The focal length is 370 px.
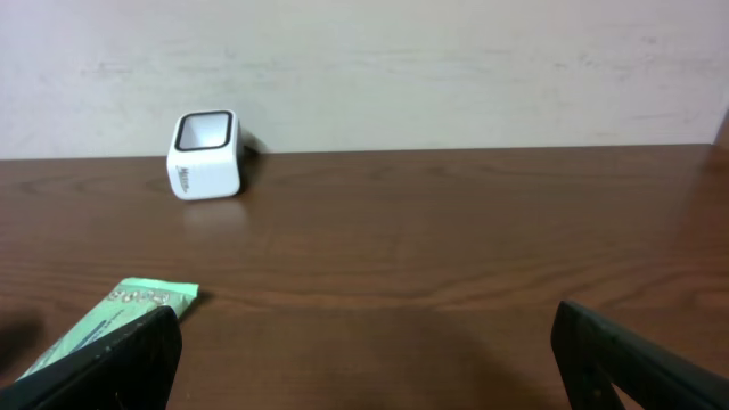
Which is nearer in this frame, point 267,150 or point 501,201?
point 501,201

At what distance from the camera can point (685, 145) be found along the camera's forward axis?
0.588 m

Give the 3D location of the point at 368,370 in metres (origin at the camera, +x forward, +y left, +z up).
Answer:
(0.270, -0.005, -0.123)

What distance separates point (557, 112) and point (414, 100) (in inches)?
8.86

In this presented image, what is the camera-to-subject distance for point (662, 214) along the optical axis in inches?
16.72

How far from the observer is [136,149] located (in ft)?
2.051

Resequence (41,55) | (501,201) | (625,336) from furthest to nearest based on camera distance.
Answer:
(41,55)
(501,201)
(625,336)

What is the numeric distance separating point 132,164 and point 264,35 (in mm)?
306

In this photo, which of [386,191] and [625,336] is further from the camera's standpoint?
[386,191]

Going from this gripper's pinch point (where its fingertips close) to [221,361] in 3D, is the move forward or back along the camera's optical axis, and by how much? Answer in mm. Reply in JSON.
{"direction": "forward", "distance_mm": 186}

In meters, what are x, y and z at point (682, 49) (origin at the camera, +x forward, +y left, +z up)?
(0.526, -0.462, 0.221)

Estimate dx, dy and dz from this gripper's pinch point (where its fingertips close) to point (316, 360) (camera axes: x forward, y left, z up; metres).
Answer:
(0.184, 0.034, -0.084)

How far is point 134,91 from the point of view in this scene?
57.4 cm

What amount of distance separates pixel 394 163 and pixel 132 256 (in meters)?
0.365

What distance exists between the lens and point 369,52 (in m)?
0.533

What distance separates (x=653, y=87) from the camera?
551mm

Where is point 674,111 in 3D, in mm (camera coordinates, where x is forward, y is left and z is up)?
(568, -487, 143)

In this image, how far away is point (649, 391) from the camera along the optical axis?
6.6 cm

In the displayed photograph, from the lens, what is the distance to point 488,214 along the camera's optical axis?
17.26 inches

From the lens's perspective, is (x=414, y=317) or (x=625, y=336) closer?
(x=625, y=336)

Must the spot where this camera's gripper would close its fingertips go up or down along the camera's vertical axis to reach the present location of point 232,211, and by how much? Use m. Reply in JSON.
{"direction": "up", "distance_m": 0.025}

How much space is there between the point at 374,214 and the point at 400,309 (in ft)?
0.499

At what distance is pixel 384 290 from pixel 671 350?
221 millimetres

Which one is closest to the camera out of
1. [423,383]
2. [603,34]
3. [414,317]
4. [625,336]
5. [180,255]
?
[625,336]

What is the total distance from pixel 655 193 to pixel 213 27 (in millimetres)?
634

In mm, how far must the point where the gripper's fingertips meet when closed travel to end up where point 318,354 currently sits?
208

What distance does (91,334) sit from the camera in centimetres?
27.3
